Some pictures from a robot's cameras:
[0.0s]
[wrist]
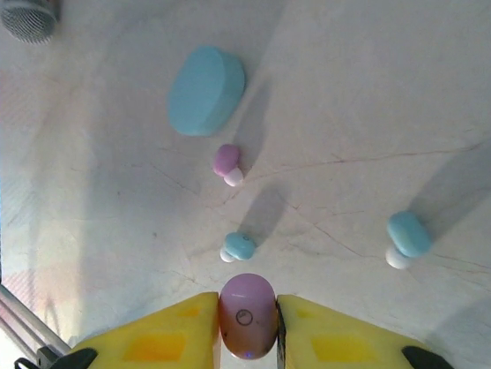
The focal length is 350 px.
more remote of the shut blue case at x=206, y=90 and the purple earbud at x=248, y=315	the shut blue case
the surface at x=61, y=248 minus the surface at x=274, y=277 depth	0.18m
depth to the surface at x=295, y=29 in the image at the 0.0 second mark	0.20m
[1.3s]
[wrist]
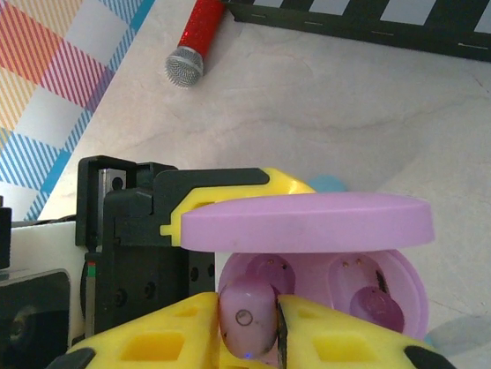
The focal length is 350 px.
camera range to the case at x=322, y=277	0.10m
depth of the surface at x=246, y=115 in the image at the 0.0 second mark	0.22m
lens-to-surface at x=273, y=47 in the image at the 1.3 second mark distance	0.43m
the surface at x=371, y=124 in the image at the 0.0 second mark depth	0.18m
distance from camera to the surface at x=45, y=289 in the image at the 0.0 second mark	0.44m
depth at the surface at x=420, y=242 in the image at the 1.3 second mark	0.07m
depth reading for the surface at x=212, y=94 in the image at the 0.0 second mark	0.21m
